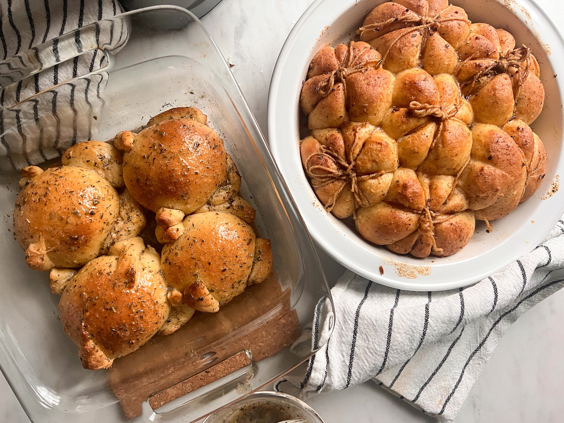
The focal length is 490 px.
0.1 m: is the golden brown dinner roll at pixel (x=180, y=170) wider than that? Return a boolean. false
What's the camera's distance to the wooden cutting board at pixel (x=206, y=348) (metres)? Maybe 0.432 m.
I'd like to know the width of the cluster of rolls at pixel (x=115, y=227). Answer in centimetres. Somewhere near 17.6 cm.
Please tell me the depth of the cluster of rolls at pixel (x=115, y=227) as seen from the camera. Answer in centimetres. 41.2 cm or so.
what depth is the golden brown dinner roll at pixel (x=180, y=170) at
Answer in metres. Estimated at 0.392 m.
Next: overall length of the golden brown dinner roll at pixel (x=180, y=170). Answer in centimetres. 12.6 cm or so.
